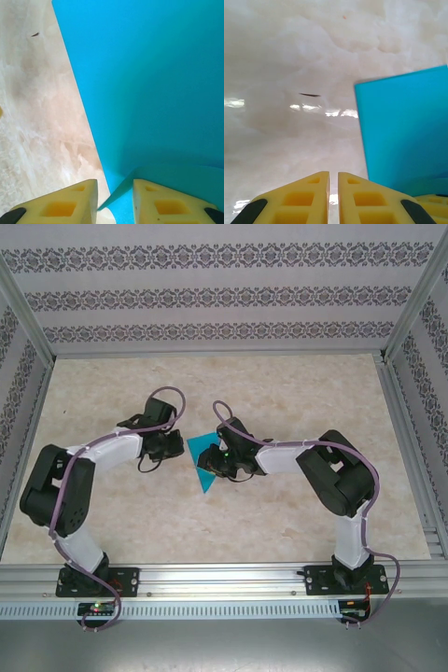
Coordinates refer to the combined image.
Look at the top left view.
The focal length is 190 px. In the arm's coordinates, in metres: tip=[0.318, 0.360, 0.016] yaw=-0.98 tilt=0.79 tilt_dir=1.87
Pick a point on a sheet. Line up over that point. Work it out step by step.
Sheet: pixel (167, 86)
Spot straight below the gripper: (124, 182)
Gap right in the image ≈ 0.022 m
Gap up in the image ≈ 0.050 m
Image right, in the arm's axes = (cos(yaw), sin(yaw)) = (cos(-0.98), sin(-0.98)) = (0.557, -0.830)
Image up, in the arm's axes = (-sin(yaw), cos(yaw)) = (0.830, 0.557)
Move = gap right * image right + gap up * image up = 0.022 * (0.557, -0.830) + 0.050 * (0.830, 0.557) = (0.054, 0.010) m
Target = tip + move = (0.318, 0.360) + (0.054, 0.010) = (0.372, 0.370) m
Length of the move = sqrt(0.054^2 + 0.010^2) = 0.055 m
Lined up before the move (within 0.02 m)? 0.055 >= 0.02, so no
